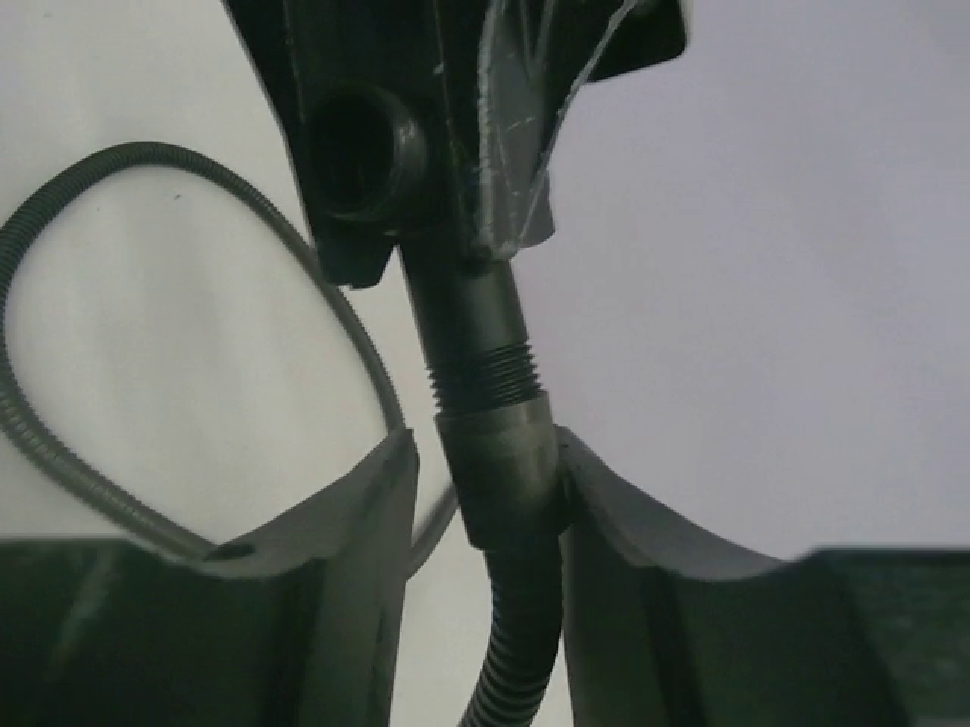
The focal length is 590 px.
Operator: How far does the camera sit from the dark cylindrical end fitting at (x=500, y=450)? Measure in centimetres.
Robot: 10.3 cm
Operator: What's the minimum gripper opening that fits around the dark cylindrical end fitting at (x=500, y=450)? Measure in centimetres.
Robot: 1.9 cm
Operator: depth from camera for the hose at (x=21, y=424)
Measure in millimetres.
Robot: 251 mm
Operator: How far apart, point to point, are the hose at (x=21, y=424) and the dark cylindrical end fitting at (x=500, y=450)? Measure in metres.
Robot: 0.251 m
